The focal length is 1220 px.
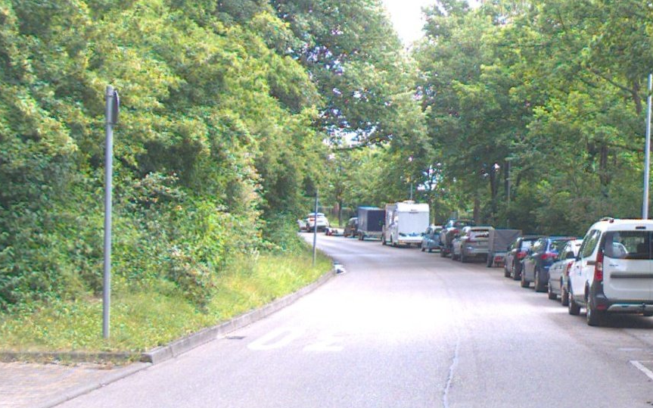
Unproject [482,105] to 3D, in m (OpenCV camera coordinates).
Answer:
(6.73, -4.09, 52.75)

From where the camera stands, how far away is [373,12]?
4868 centimetres

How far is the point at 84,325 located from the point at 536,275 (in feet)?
64.8

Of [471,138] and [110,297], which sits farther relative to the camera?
[471,138]

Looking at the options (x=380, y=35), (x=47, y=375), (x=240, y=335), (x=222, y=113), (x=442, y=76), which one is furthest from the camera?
(x=442, y=76)

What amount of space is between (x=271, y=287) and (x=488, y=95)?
2769 cm

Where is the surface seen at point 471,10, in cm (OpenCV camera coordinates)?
(793, -1009, 6681)

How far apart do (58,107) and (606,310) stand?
997 cm

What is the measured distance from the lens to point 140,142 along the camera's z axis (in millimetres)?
18353

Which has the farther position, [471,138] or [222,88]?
[471,138]

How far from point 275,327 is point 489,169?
45.2 metres

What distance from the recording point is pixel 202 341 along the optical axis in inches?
657

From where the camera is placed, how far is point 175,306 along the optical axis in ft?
57.9

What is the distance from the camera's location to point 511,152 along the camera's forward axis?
2013 inches

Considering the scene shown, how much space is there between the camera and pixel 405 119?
49.7 metres

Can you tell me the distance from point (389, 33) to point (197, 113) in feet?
99.8

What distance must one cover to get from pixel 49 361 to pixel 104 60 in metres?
5.03

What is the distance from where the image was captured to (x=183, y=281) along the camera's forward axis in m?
19.2

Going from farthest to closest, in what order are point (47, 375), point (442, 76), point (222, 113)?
point (442, 76) > point (222, 113) > point (47, 375)

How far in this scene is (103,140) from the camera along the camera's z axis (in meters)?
17.6

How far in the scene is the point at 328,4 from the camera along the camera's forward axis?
48.0m

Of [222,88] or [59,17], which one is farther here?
[222,88]

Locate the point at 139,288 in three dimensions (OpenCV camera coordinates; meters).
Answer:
(-2.79, 1.22, 19.06)
